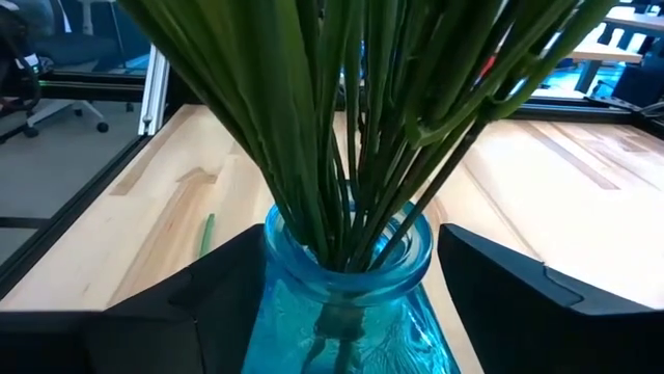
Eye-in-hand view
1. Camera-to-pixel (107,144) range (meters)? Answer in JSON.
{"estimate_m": 2.054}
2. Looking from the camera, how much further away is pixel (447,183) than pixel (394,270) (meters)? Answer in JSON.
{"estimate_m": 0.271}
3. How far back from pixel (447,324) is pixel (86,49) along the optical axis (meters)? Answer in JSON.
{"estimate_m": 2.037}
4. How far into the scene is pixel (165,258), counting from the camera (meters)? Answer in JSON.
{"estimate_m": 0.245}
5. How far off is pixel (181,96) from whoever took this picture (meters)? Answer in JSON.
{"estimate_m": 0.490}
